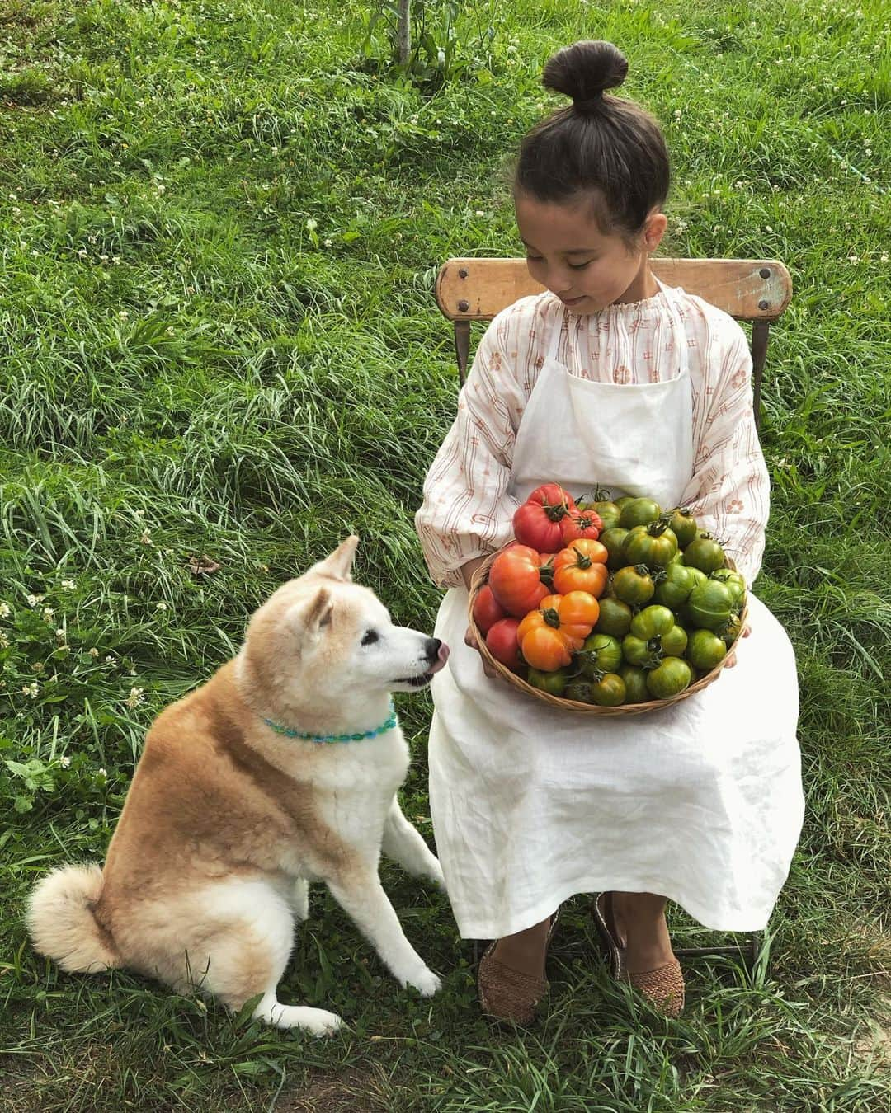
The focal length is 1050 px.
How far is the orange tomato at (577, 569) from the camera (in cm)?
254.3
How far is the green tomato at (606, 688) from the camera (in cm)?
248.2
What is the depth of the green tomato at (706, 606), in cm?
250.4
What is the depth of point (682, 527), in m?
2.660
